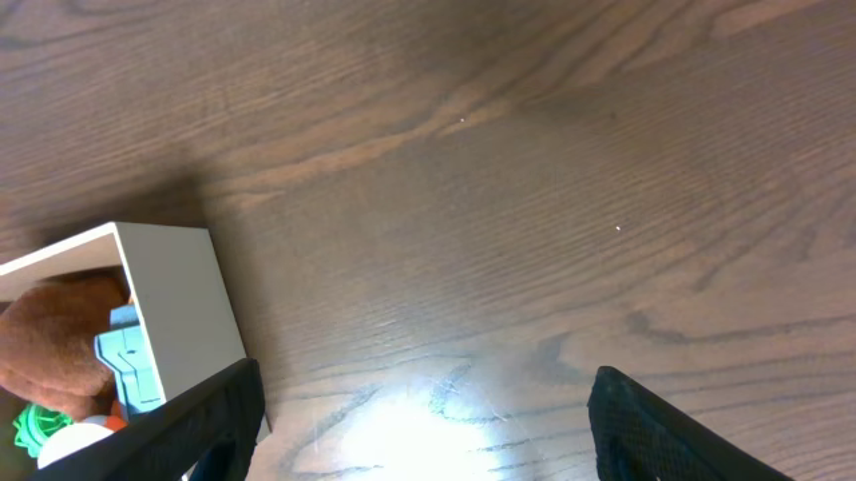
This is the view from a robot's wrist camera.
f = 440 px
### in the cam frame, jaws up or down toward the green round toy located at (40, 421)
Shift down, then it points at the green round toy located at (40, 421).

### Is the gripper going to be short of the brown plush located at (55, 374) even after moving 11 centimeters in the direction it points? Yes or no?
yes

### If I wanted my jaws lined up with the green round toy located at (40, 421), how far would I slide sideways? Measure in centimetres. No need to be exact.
Around 30 centimeters left.

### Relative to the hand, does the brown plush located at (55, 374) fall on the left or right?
Easy: left.

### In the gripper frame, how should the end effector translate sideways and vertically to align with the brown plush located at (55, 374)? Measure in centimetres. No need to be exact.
The sideways and vertical offset from the gripper's axis to the brown plush located at (55, 374) is 26 centimeters left and 14 centimeters down.

